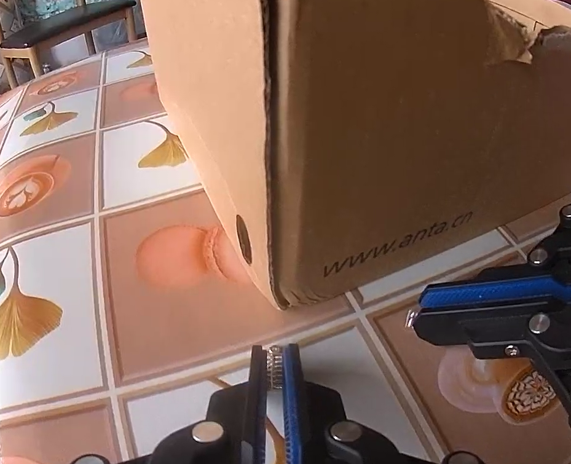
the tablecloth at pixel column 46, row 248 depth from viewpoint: 167 mm.
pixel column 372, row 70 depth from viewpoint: 83 mm.
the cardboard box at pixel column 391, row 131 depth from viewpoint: 100 mm.
